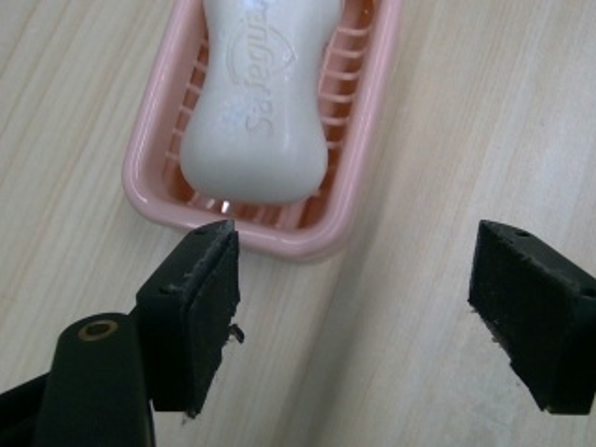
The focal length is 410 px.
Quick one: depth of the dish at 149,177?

153 mm.

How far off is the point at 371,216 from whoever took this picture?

169 mm.

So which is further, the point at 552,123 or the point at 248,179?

The point at 552,123.

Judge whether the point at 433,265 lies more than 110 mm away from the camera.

Yes.

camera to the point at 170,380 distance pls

72 mm.

